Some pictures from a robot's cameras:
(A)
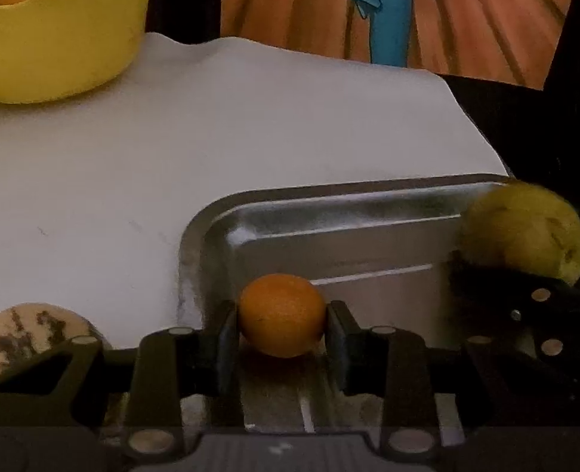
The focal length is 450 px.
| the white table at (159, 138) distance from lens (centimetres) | 28.4 |
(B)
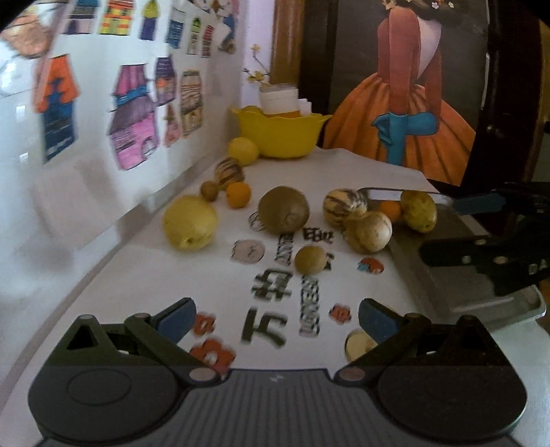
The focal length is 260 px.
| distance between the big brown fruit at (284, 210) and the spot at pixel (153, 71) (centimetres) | 22.0 |
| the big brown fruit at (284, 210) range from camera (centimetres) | 26.0 |
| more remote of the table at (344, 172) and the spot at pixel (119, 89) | table at (344, 172) |
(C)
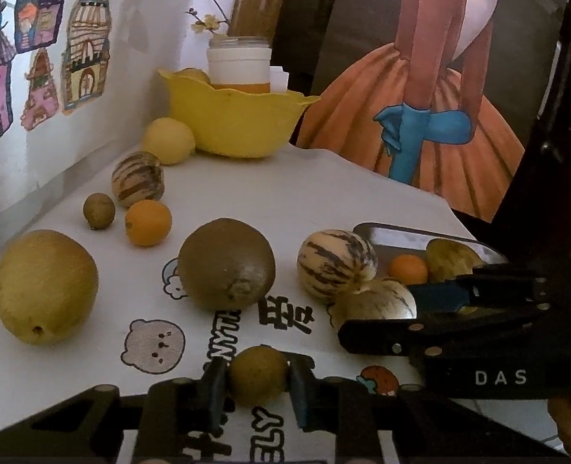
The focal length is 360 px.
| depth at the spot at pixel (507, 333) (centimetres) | 11.4 |
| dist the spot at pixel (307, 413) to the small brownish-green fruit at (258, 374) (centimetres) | 4.3 |
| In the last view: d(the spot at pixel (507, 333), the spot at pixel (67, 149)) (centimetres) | 31.9 |
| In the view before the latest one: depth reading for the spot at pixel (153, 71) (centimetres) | 21.6 |
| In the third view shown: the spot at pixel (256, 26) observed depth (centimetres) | 50.4 |
